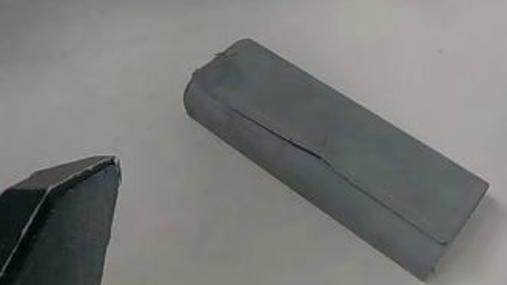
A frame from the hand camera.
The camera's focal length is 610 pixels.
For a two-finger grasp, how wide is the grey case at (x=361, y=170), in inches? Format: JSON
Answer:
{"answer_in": 2.0}
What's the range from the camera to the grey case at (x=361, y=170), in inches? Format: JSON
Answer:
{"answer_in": 10.6}
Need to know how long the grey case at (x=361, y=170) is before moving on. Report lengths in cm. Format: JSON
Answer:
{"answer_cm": 14.3}
